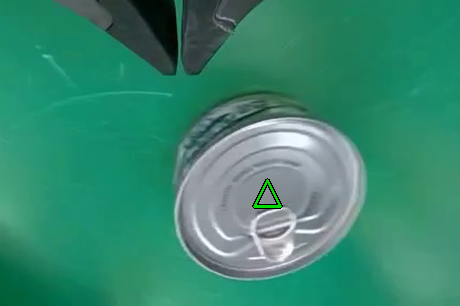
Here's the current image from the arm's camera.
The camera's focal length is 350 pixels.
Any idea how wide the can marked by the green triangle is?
83 millimetres
